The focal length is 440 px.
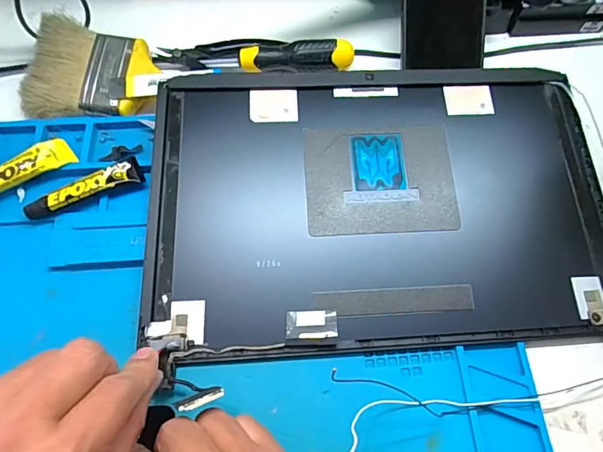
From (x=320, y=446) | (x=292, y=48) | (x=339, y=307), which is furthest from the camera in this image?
(x=292, y=48)

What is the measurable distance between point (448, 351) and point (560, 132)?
223mm

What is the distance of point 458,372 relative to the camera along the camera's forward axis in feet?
1.006

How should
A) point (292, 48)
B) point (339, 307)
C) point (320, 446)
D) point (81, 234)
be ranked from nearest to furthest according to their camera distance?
point (320, 446) < point (339, 307) < point (81, 234) < point (292, 48)

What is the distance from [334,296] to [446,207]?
11.7cm

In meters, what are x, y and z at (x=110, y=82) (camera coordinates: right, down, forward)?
(-0.164, -0.125, 0.399)

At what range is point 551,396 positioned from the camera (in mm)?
298

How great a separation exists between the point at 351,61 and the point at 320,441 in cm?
32.6

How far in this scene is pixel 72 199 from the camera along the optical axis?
1.176 feet

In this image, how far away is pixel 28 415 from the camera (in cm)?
20.0

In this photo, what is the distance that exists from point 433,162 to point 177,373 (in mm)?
256

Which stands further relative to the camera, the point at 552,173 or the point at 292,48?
the point at 292,48

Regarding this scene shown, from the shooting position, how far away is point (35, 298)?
0.338 meters

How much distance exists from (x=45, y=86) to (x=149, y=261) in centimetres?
19.1

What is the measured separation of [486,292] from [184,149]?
26.5cm

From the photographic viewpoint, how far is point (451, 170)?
1.190 ft

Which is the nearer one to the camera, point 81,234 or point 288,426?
point 288,426

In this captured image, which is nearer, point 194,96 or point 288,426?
point 288,426

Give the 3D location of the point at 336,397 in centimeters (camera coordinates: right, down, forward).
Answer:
(2.5, 11.8, 30.3)

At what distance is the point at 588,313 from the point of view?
31.7 cm

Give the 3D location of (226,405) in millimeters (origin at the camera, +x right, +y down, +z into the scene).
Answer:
(-50, 121, 304)

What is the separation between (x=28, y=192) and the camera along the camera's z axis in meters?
0.375

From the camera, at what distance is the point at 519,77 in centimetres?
39.4
